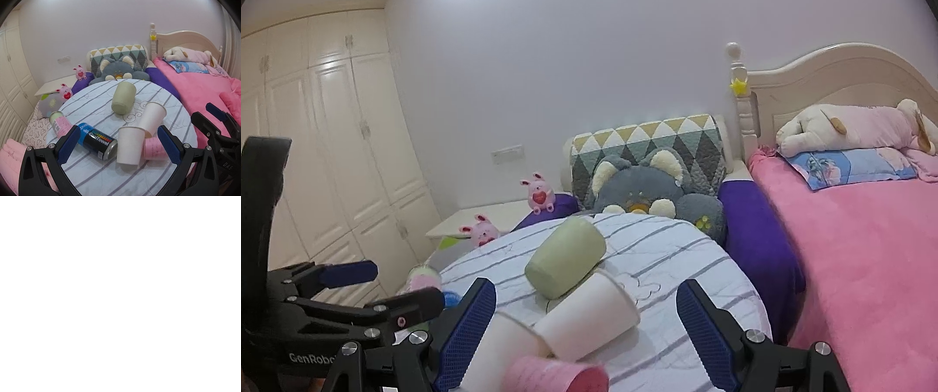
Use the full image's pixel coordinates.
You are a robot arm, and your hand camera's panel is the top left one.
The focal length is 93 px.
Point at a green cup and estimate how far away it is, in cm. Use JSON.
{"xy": [123, 97], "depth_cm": 29.9}
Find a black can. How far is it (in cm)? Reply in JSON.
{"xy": [98, 141], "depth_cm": 19.1}
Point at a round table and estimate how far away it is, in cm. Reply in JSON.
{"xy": [93, 173], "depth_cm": 17.5}
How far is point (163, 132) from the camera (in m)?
0.09
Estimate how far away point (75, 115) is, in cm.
34.1
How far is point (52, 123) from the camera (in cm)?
24.0
